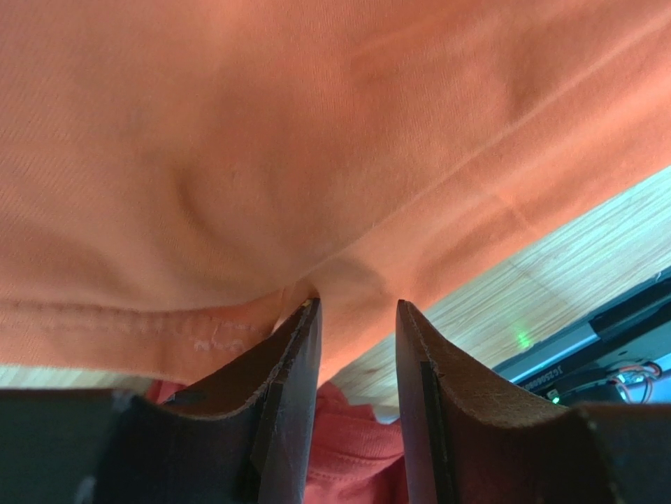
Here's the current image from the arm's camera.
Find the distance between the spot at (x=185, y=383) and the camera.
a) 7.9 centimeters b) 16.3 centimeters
b)
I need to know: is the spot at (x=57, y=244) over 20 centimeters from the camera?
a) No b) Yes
a)
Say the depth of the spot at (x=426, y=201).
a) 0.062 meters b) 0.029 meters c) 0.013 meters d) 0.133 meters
d)
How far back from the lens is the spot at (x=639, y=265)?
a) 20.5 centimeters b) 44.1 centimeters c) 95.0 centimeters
a)
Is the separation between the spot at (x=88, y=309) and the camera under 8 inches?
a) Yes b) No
a)
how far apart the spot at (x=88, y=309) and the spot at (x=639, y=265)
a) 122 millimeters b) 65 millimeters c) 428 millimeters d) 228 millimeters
d)
